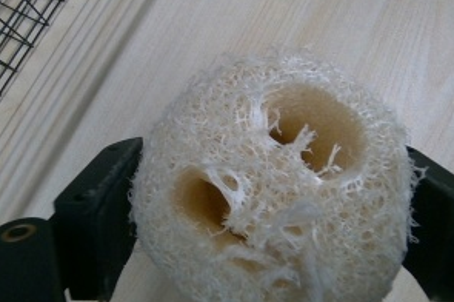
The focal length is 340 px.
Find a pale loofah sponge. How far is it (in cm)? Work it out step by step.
Position in the image: (274, 181)
Endpoints: (134, 188), (411, 188)
Size in the image = 411 − 134 = 277 px
Real size ≈ 6.1 cm
Depth = focal length × real size / size in the image = 340 × 6.1 / 277 = 7.5 cm
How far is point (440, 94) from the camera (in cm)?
15.9
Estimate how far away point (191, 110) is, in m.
0.074
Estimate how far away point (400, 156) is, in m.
0.072
